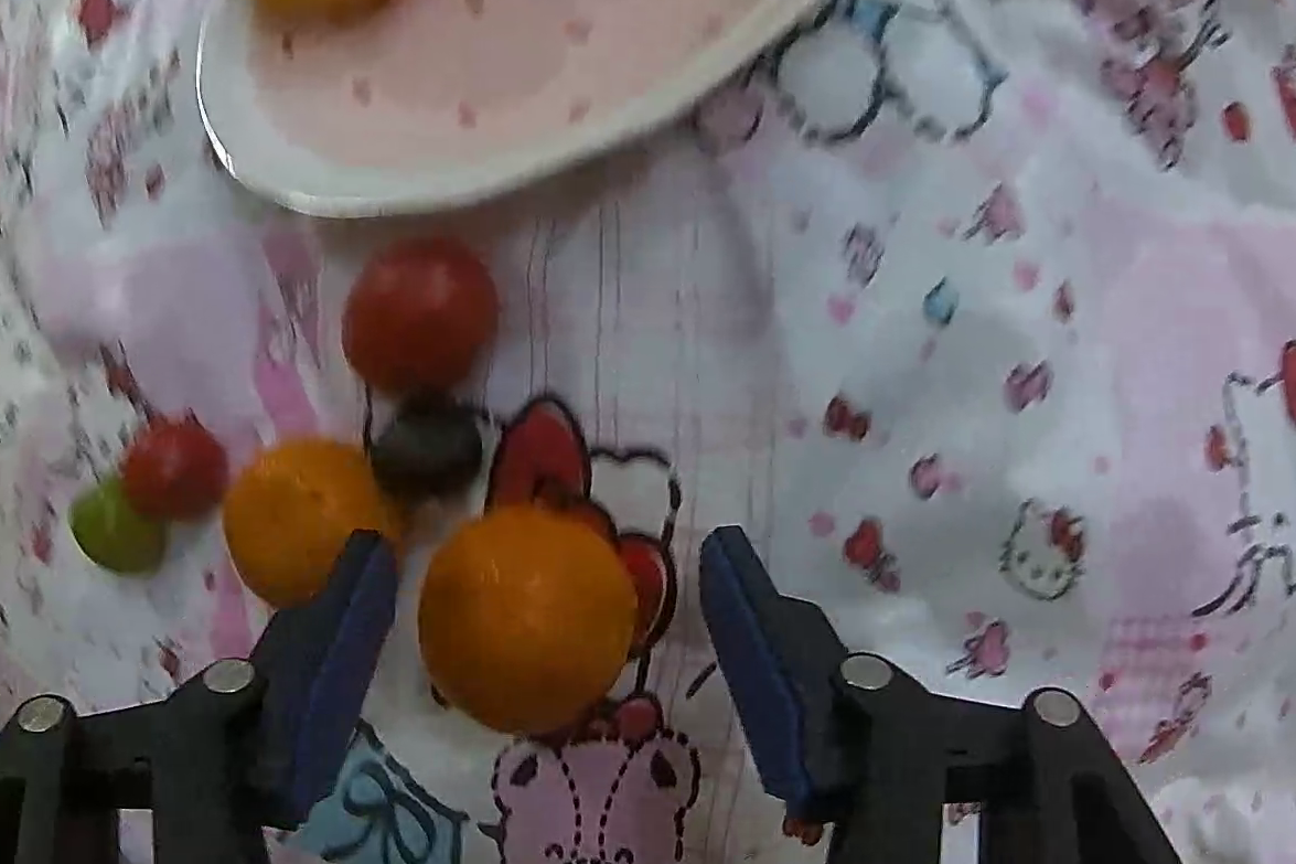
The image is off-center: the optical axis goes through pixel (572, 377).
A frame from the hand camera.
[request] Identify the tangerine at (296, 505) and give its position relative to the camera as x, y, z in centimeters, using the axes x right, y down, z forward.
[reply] (-5.4, 2.8, 13.6)
